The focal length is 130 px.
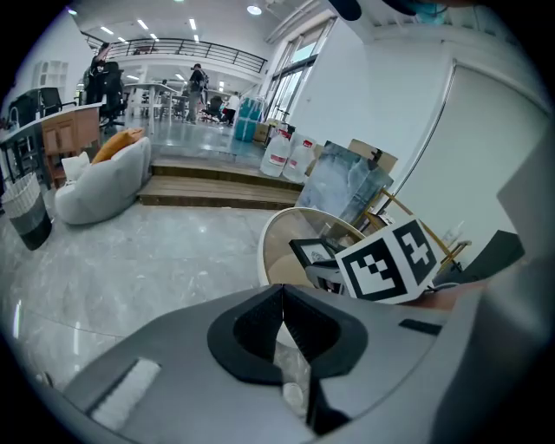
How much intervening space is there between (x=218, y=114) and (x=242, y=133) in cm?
349.5

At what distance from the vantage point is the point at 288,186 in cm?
163.4

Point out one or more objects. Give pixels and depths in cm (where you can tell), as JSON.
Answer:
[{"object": "round white-rimmed glass table", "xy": [264, 247]}, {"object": "black-and-white marker cube", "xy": [388, 259], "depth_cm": 8.7}]

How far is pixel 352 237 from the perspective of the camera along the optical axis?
0.636 m

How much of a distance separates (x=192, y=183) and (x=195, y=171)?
0.471ft

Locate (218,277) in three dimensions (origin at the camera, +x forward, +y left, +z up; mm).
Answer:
(635, 324, -316)

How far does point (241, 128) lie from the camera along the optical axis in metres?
2.320

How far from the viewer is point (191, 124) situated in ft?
8.393

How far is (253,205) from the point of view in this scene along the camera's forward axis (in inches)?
47.10

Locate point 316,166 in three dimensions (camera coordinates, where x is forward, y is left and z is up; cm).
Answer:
(111.5, -33.2, 48.3)

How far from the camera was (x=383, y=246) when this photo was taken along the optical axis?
0.304 feet

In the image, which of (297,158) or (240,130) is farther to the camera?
(240,130)

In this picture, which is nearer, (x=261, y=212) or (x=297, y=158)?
(x=261, y=212)

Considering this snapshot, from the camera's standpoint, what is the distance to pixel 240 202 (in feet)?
3.680

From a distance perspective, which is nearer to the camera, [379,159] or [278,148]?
[379,159]

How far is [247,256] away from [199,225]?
0.413 metres

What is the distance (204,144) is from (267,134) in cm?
170.0

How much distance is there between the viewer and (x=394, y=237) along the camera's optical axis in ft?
0.283
